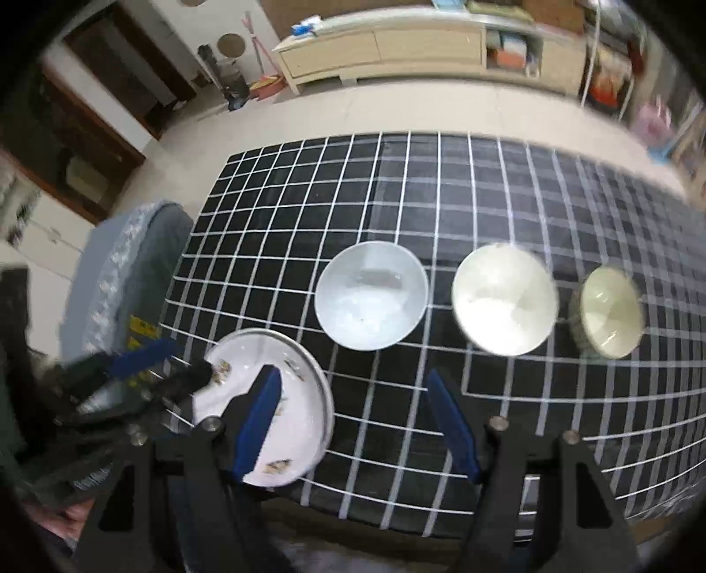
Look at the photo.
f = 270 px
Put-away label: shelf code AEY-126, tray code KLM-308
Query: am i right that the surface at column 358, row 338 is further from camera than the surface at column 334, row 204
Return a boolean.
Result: False
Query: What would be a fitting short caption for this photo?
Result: Gripper over dishes on a checked tablecloth
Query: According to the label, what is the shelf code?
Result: The shelf code is AEY-126.
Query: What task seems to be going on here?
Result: Picking up or arranging dishes
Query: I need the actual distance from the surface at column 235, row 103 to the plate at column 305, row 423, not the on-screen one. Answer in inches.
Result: 88.0
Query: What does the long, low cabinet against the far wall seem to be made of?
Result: Light-coloured wood
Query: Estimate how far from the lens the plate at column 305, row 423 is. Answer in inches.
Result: 11.2
